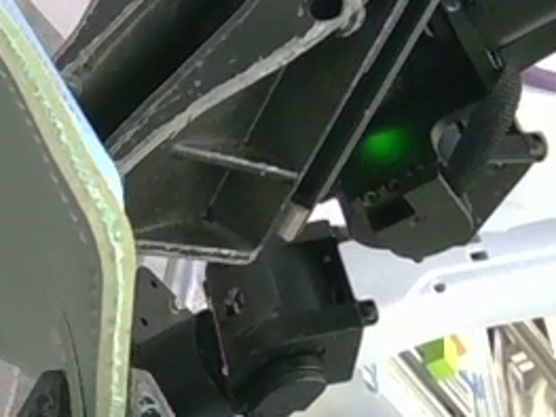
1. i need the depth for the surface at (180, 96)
Relative to the camera, the surface at (180, 96) sits at a depth of 7.2 in.
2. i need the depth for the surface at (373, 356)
Relative to the camera, the surface at (373, 356) sits at a depth of 19.1 in.
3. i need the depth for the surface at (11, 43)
Relative to the camera, the surface at (11, 43) sits at a depth of 5.0 in.
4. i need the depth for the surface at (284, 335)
Relative to the camera, the surface at (284, 335) sits at a depth of 17.7 in.
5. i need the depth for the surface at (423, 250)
Relative to the camera, the surface at (423, 250) sits at a depth of 14.4 in.
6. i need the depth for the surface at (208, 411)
Relative to the camera, the surface at (208, 411) sits at a depth of 19.5 in.
